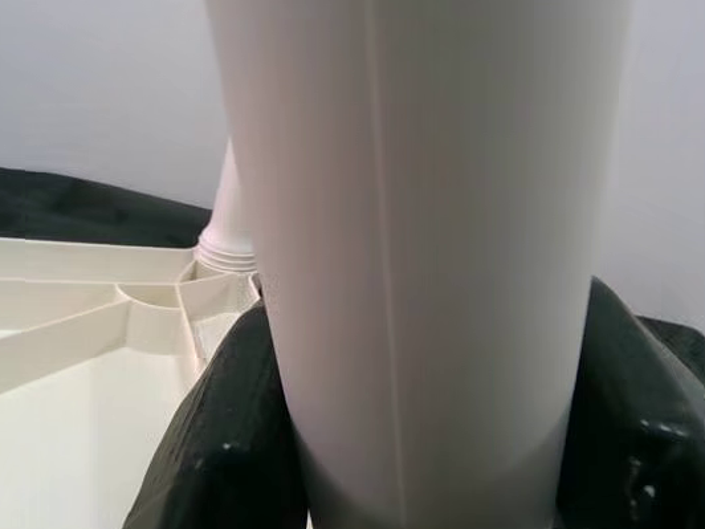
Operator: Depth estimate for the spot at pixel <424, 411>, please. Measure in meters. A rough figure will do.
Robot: 0.05 m
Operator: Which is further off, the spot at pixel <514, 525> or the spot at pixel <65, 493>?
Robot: The spot at pixel <65, 493>
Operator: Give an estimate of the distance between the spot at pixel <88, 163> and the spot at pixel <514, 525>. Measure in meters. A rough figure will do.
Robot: 0.44 m
